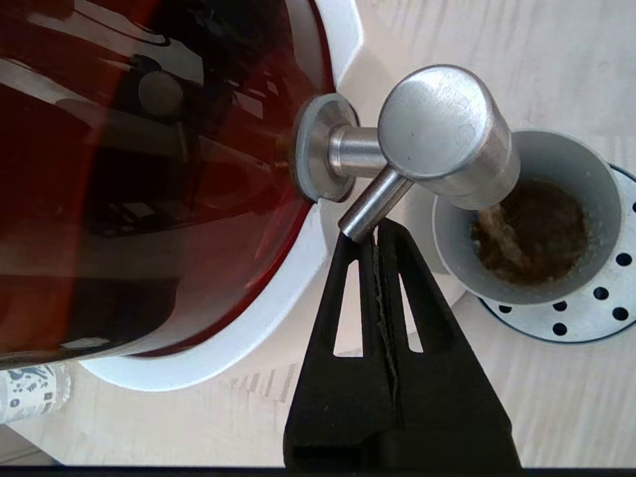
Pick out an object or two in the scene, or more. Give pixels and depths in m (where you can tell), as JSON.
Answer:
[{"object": "perforated drip tray", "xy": [635, 278], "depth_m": 0.254}, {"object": "steel dispenser tap", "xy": [443, 126], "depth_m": 0.091}, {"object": "grey cup", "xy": [456, 244]}]

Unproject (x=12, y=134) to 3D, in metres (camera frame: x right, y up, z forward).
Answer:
(-0.058, 0.020, 0.084)

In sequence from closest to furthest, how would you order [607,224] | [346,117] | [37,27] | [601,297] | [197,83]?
[37,27], [197,83], [346,117], [607,224], [601,297]

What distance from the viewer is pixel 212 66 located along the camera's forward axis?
0.358 ft

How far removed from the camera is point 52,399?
57.8 centimetres

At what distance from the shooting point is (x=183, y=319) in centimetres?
14.6

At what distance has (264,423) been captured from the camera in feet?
1.395

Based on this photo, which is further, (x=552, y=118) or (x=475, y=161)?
(x=552, y=118)

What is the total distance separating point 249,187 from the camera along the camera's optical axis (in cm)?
12.8

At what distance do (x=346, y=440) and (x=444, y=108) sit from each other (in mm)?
69

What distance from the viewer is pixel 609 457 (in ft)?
0.918

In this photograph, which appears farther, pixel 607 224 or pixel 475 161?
pixel 607 224

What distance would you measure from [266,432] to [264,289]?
12.67 inches

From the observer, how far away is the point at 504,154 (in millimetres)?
98

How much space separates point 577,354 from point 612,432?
2.14 inches

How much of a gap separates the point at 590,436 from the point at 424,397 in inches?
11.47

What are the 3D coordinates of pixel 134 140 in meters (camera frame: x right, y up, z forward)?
(-0.042, 0.022, 0.099)

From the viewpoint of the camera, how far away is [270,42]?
123 mm
